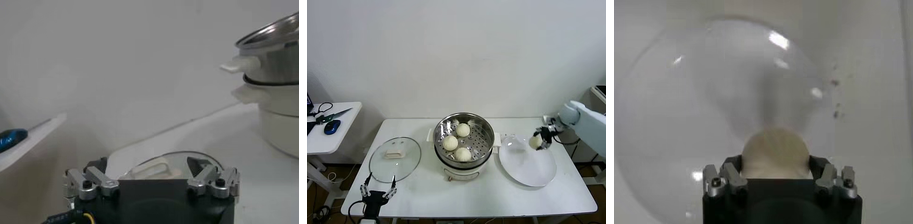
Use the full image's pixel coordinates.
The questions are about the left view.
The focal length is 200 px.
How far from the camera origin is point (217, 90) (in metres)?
0.68

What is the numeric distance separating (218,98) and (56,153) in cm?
62.5

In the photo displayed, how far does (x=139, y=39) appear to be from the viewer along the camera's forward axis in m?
0.64

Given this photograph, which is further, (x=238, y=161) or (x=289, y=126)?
(x=238, y=161)

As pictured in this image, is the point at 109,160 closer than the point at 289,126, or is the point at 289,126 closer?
the point at 289,126

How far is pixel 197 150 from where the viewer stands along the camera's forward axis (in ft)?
1.71

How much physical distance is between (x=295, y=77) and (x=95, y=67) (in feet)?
1.76

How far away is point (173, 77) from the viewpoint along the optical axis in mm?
669

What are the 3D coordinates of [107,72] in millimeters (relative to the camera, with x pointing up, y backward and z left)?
(131, -660, 139)

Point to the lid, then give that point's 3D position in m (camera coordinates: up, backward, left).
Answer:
(175, 159), at (-0.122, -0.517, -0.065)

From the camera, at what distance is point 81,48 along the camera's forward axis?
0.64 metres

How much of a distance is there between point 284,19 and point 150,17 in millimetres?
346

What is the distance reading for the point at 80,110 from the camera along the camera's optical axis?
0.69 meters

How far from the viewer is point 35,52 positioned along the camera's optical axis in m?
0.64

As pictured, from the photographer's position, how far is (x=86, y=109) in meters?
0.69

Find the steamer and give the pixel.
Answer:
(293, 79)

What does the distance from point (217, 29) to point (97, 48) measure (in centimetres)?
38.1

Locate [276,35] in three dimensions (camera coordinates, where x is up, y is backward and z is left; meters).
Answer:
(0.170, -0.458, -0.280)

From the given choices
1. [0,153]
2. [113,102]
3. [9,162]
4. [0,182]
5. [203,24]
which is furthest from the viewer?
[0,182]
